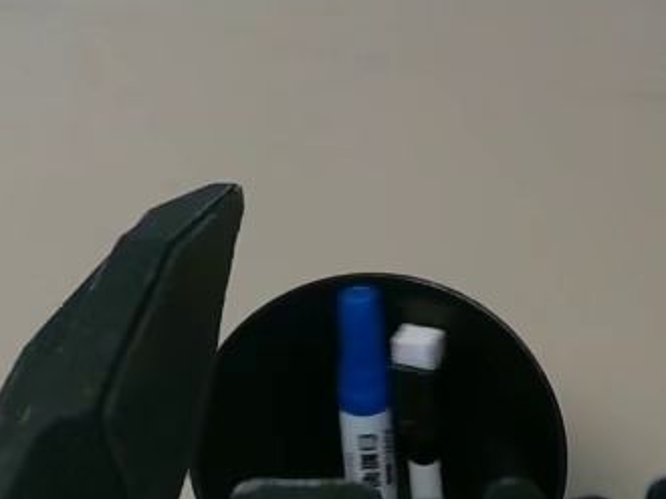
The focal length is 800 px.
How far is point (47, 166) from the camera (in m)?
0.393
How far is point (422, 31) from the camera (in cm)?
50.2
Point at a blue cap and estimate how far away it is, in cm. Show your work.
Location: (360, 372)
Opposite edges: (363, 285), (363, 415)
Apparent size = 415 - 285 = 130 px
True size ≈ 3.3 cm
Distance = focal length · true size / apparent size = 800 · 3.3 / 130 = 20.3 cm
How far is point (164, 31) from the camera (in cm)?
48.4
